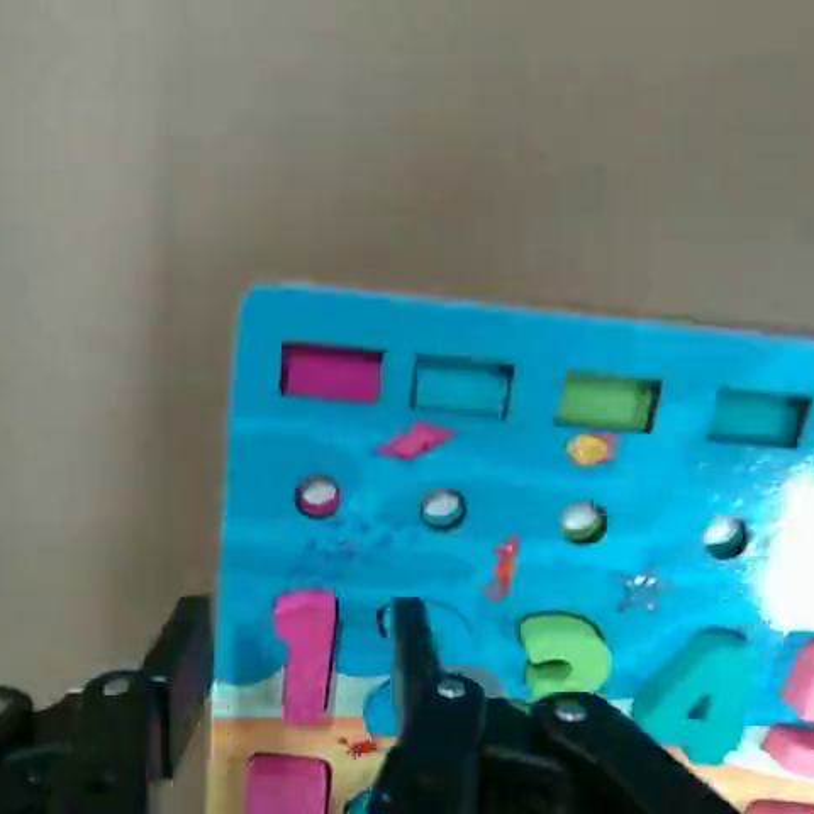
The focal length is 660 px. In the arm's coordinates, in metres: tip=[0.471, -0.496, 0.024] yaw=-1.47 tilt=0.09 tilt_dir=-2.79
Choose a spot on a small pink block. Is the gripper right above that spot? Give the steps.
Small pink block: pixel (285, 784)
Going straight down, the gripper lands at: (307, 589)
Gap right in the image ≈ -0.007 m
Gap up in the image ≈ -0.060 m
Image right, in the arm's axes = (cos(yaw), sin(yaw)) = (cos(-1.47), sin(-1.47)) = (0.101, -0.995)
Image up, in the arm's axes = (-sin(yaw), cos(yaw)) = (0.995, 0.101)
Move = gap right * image right + gap up * image up = -0.007 * (0.101, -0.995) + (-0.060) * (0.995, 0.101) = (-0.060, 0.001) m
New position = tip + move = (0.471, -0.496) + (-0.060, 0.001) = (0.411, -0.495) m
Length of the move = sqrt((-0.060)^2 + 0.001^2) = 0.060 m
Lined up (within 0.02 m)? 0.060 >= 0.02, so no
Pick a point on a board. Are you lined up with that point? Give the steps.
Board: pixel (624, 509)
Going straight down, the gripper lands at: (307, 589)
Gap right in the image ≈ 0.083 m
Gap up in the image ≈ 0.022 m
Image right, in the arm's axes = (cos(yaw), sin(yaw)) = (cos(-1.47), sin(-1.47)) = (0.101, -0.995)
Image up, in the arm's axes = (-sin(yaw), cos(yaw)) = (0.995, 0.101)
Move = gap right * image right + gap up * image up = 0.083 * (0.101, -0.995) + 0.022 * (0.995, 0.101) = (0.030, -0.080) m
New position = tip + move = (0.471, -0.496) + (0.030, -0.080) = (0.501, -0.576) m
Length of the move = sqrt(0.030^2 + (-0.080)^2) = 0.085 m
Lined up (within 0.02 m)? 0.085 >= 0.02, so no
